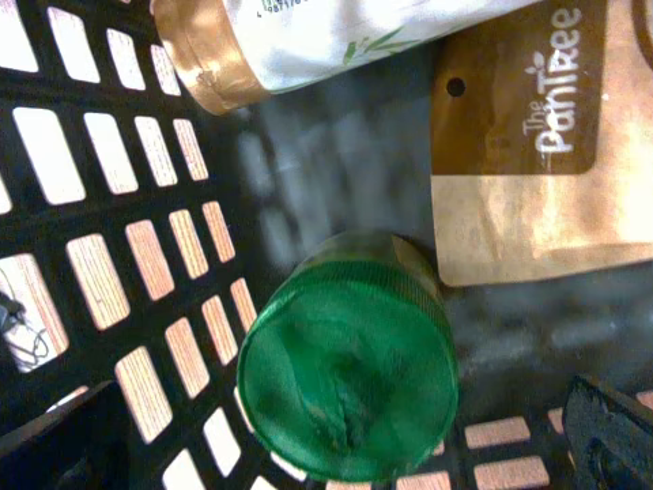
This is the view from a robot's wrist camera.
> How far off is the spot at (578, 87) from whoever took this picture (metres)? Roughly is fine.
Depth: 0.16 metres.
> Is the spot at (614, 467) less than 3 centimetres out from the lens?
Nope.
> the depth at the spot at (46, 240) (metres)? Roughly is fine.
0.12 metres from the camera.
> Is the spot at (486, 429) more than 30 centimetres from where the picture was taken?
Nope.
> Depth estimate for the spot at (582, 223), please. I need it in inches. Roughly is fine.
Roughly 7 inches.
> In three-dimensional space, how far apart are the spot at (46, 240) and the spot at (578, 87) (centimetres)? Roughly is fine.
It's about 18 centimetres.
